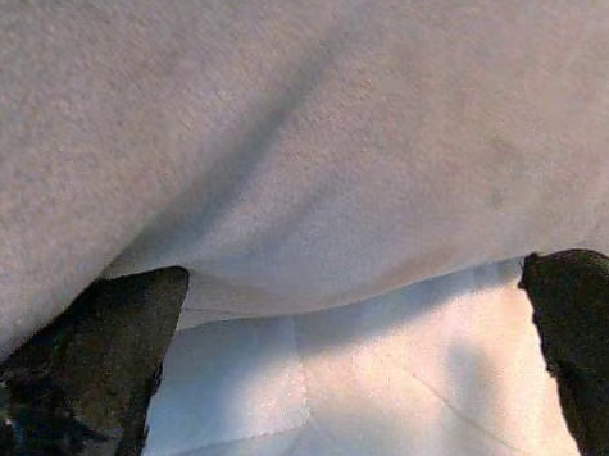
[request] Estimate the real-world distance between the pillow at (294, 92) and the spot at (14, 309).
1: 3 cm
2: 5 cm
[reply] 2
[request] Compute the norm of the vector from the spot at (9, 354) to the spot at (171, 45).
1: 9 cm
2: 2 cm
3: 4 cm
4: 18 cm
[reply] 3
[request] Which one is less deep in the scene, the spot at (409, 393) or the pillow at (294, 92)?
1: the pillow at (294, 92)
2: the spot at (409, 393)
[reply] 1
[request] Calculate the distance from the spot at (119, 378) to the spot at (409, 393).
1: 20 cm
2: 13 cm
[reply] 2
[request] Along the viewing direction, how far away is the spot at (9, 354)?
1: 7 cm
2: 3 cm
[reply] 1
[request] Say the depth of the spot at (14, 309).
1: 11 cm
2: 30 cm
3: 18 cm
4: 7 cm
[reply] 4
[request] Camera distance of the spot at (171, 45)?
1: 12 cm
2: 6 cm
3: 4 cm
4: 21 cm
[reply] 2
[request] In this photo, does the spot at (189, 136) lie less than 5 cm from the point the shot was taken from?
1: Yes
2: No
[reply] 2
